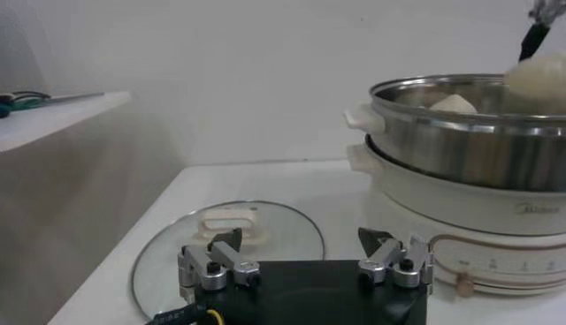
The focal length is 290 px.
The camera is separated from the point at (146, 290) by 0.384 metres.
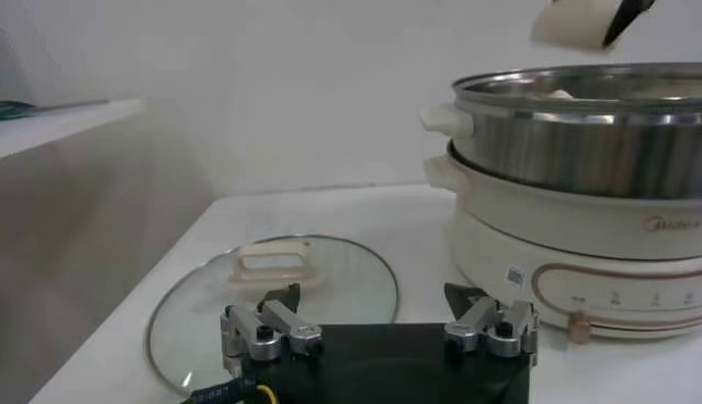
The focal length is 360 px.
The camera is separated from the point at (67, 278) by 0.825 metres.
